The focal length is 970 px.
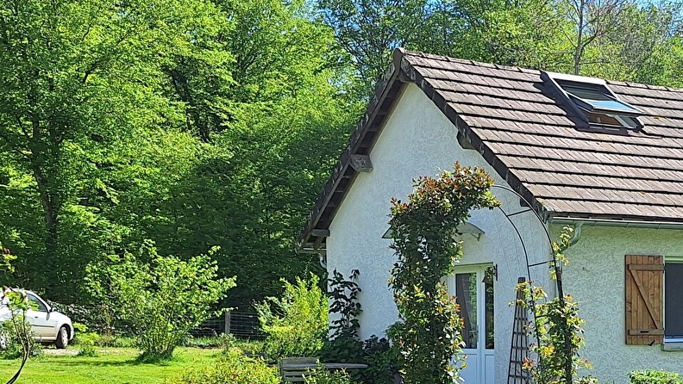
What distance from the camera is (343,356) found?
1645 centimetres

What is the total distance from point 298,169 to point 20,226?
8.92 m

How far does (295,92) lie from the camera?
126 feet

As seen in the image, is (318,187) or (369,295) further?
(318,187)

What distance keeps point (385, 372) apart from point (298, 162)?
1697cm

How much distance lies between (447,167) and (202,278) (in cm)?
842

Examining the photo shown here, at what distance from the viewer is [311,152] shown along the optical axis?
32.3 meters

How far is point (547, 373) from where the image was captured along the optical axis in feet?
33.2

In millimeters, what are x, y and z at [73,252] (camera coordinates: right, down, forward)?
(-8306, 1910, 30526)

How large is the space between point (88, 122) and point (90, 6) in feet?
11.3

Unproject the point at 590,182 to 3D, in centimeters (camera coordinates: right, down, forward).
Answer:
(358, -13, 1394)

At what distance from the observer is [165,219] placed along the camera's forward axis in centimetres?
3202

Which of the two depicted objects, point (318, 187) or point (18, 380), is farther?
point (318, 187)

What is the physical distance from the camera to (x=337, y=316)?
61.2 feet

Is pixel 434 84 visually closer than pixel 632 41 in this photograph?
Yes

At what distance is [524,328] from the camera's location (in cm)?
1303

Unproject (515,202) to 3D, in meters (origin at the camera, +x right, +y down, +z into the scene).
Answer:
(2.54, 0.16, 14.16)

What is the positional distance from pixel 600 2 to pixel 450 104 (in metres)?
22.5

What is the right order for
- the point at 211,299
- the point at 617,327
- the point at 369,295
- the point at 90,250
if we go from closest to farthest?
the point at 617,327 → the point at 369,295 → the point at 211,299 → the point at 90,250

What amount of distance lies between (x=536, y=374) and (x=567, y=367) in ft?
1.21

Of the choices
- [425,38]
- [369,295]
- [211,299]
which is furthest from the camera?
[425,38]

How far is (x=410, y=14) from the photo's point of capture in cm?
3718

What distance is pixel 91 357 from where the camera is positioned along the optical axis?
68.8 feet
